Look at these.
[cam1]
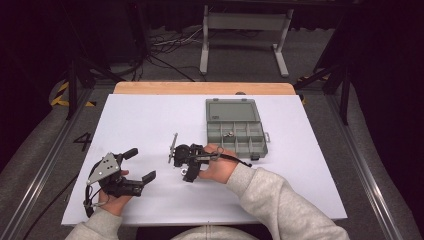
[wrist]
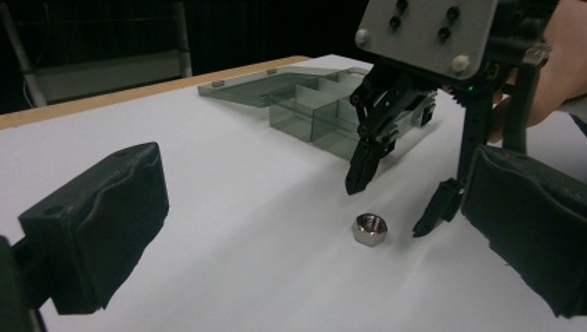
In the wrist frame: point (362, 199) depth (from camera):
24.6 cm
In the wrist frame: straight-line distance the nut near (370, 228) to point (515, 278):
9.4 cm
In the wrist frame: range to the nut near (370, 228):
20.3 cm
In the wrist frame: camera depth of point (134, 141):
30.3 cm
